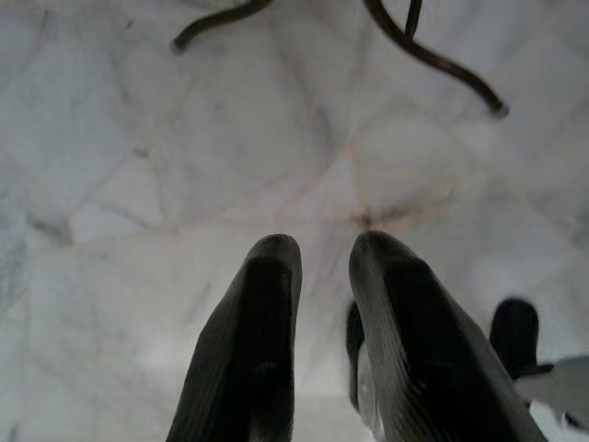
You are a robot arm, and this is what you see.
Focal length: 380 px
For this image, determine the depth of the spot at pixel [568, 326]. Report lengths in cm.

Estimated at 64.6 centimetres.

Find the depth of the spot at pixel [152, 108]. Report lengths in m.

About 0.818 metres from the camera.

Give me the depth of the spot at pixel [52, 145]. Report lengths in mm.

837 millimetres or so.

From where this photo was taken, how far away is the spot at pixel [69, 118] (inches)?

Its depth is about 33.1 inches.

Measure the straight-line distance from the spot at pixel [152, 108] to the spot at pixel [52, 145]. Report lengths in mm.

246 millimetres or so.

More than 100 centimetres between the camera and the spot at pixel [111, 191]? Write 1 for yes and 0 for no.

0

